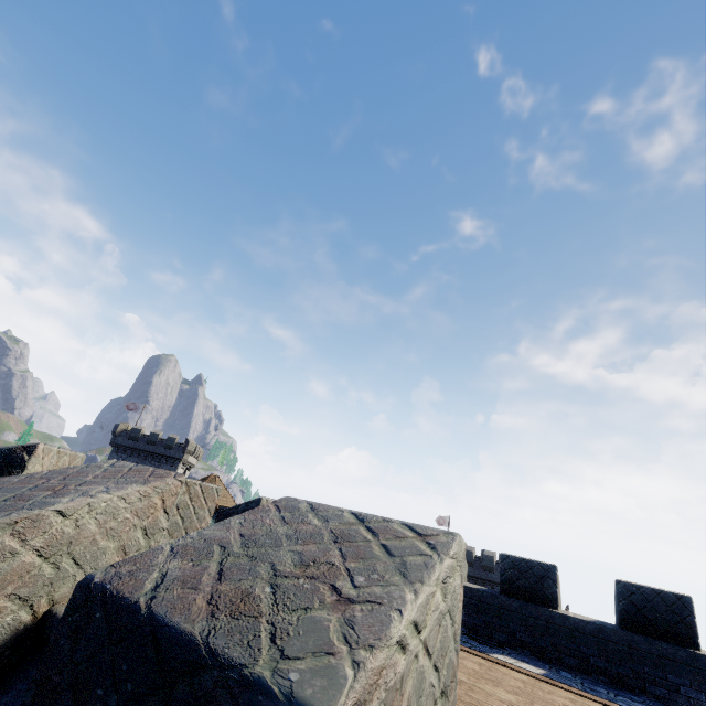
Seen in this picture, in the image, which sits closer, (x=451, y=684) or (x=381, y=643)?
(x=381, y=643)

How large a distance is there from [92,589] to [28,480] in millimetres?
2405

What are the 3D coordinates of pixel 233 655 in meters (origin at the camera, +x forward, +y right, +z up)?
(1.09, -0.37, -0.93)

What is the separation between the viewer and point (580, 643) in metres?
8.01

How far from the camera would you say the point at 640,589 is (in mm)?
8141

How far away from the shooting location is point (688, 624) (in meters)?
7.55

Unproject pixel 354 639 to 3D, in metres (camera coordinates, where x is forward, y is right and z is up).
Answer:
(1.15, 0.01, -0.94)

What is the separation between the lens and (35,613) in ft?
7.67

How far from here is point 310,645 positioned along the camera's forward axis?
1126 millimetres

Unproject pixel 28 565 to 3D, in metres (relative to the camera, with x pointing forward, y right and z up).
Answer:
(2.32, -2.13, -1.39)

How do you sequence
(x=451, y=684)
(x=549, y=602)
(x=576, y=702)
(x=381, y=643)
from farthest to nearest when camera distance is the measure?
1. (x=549, y=602)
2. (x=576, y=702)
3. (x=451, y=684)
4. (x=381, y=643)

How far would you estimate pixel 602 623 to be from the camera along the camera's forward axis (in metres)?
8.15

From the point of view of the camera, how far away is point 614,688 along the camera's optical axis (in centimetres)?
724

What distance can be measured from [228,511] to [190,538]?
701 centimetres

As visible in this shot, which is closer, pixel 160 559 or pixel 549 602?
pixel 160 559

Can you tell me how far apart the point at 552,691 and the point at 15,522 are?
854cm

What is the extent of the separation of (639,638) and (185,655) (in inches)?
421

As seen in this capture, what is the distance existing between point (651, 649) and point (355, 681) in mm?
10486

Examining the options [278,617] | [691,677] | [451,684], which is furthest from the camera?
[691,677]

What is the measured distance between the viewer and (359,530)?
202 centimetres

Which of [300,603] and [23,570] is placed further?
[23,570]

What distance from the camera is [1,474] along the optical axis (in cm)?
402

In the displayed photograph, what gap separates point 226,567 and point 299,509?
31.2 inches
